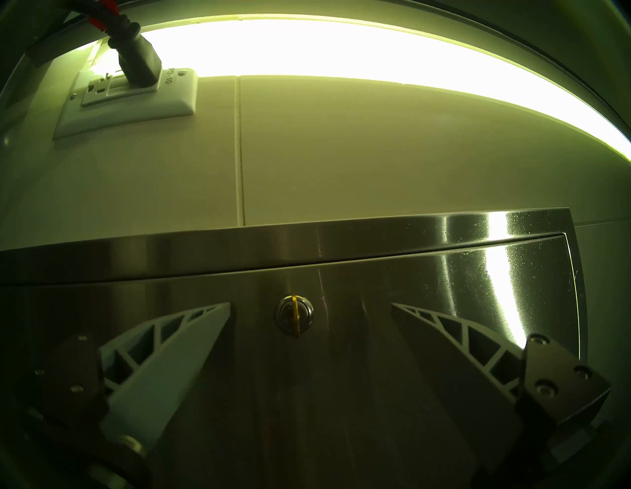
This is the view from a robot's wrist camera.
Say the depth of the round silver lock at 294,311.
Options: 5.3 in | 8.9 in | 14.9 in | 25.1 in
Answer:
5.3 in
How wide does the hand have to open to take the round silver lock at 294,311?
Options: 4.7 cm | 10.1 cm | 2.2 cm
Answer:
2.2 cm
